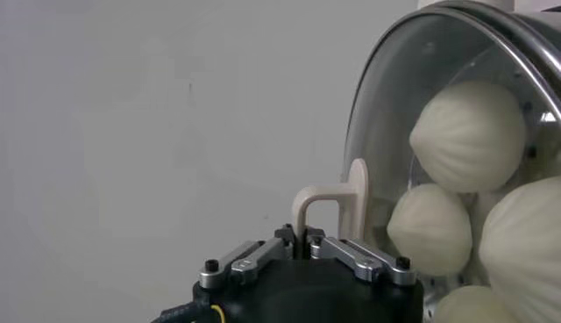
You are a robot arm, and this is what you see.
Could you estimate how far the surface at (3,115) is from the camera? Answer in a sentence.
Answer: I'd estimate 486 mm.
Can you tell how far the surface at (136,238) is from the camera? Tell me briefly.
Answer: About 514 mm.
distance the surface at (3,115) and the surface at (255,125)
Tell me briefly.
Answer: Roughly 430 mm in a straight line.
Which is the more distant of the surface at (58,59) and the surface at (500,309)? Tell me briefly.
Answer: Probably the surface at (58,59).
How far is the surface at (21,32) located from the surface at (58,59)? Tell me briefly.
Answer: Just about 69 mm.
Can you tell how far the surface at (255,125) is from the camera? Answer in a sentence.
Answer: The surface at (255,125) sits about 497 mm away.
The surface at (500,309) is how far from the surface at (136,238)? Tell me briefly.
Answer: Roughly 525 mm.
